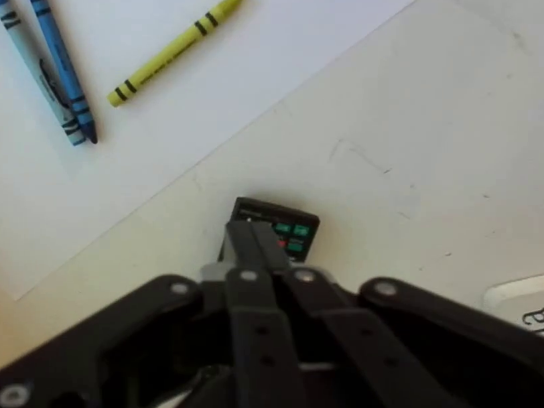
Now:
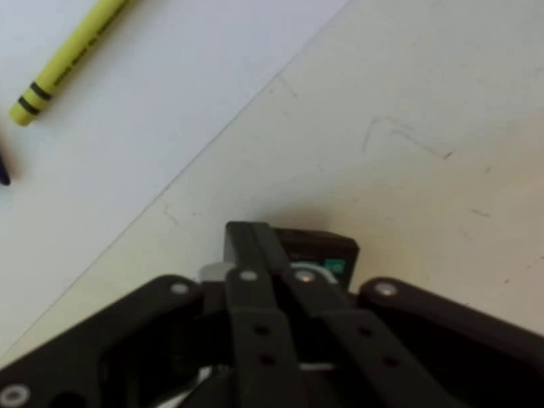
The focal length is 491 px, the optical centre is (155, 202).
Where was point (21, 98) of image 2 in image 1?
[117, 88]
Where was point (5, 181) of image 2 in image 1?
[94, 140]
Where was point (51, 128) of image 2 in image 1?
[132, 111]
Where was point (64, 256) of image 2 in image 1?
[121, 199]
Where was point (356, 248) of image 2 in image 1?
[318, 221]
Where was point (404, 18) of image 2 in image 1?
[366, 77]
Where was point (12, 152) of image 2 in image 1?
[103, 122]
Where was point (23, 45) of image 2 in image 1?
[125, 56]
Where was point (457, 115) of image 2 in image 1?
[394, 145]
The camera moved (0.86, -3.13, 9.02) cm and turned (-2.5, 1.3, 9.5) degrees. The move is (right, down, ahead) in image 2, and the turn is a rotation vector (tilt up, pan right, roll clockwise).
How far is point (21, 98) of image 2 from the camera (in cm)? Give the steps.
Same point in image 1: (117, 88)
Lens distortion: small
With the camera's turn undone = (117, 88) rotated by (2.5, -1.3, -9.5) degrees = (85, 74)
Parallax in x = 85 - 21 = 64 px
Pixels from centre = 85 - 155 = -70 px
Depth = (focal length * move right - pixels from centre * move ahead) / parallax = (491 * 0.86 - (-70) * 9.02) / 64 = (422.26 - (-631.4)) / 64 = 1053.66 / 64 = 16.5 cm
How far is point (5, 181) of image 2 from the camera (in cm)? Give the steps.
Same point in image 1: (94, 140)
Lens distortion: small
With the camera's turn undone = (94, 140) rotated by (2.5, -1.3, -9.5) degrees = (71, 130)
Parallax in x = 71 - 5 = 66 px
Pixels from centre = 71 - 155 = -84 px
Depth = (focal length * move right - pixels from centre * move ahead) / parallax = (491 * 0.86 - (-84) * 9.02) / 66 = (422.26 - (-757.68)) / 66 = 1179.94 / 66 = 17.9 cm
